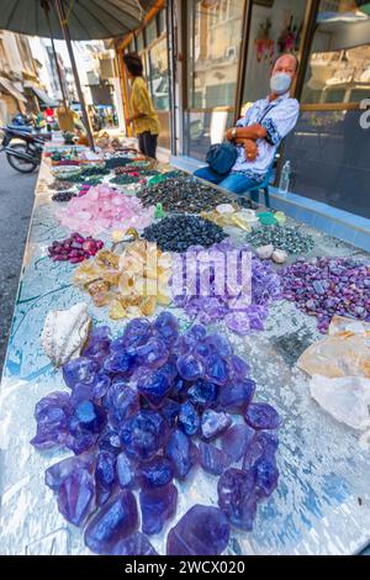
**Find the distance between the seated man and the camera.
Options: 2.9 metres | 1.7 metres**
1.7 metres

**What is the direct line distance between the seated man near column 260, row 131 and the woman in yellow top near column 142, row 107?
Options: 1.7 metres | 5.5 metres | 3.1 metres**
1.7 metres

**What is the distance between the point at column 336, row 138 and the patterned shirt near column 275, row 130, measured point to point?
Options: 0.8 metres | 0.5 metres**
0.5 metres

